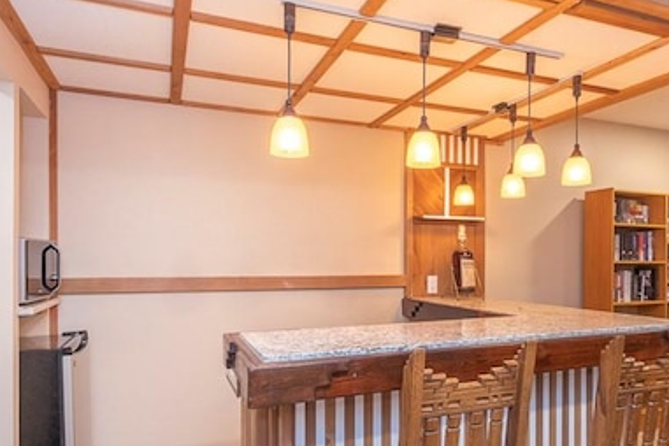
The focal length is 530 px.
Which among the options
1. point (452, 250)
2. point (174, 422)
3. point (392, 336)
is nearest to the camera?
point (392, 336)

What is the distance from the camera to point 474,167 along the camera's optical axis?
167 inches

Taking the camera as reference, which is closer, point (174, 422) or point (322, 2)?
point (322, 2)

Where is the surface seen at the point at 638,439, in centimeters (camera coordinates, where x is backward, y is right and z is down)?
(-163, 102, 73)

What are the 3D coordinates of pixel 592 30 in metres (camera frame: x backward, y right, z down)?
(-2.29, 1.14, -0.84)

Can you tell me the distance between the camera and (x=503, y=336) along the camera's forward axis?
193 cm

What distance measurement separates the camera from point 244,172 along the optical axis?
372 cm

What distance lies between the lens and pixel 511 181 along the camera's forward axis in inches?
126

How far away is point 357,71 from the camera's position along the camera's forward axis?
289 cm

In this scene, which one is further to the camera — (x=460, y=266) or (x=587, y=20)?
(x=460, y=266)

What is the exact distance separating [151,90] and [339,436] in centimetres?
237

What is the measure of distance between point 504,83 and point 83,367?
3.00 meters

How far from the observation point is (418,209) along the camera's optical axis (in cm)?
405

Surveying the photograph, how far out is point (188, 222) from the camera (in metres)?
3.58

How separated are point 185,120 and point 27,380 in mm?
1793

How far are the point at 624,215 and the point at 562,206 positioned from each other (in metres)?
0.52

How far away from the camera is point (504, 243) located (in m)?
4.32

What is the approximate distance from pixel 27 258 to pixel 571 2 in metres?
2.64

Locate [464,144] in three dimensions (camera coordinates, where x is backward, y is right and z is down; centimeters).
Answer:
(-421, 105, -62)

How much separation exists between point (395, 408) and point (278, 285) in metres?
1.84

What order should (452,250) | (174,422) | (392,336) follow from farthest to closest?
(452,250), (174,422), (392,336)

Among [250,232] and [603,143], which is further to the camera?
[603,143]

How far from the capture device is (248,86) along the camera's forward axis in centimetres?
320
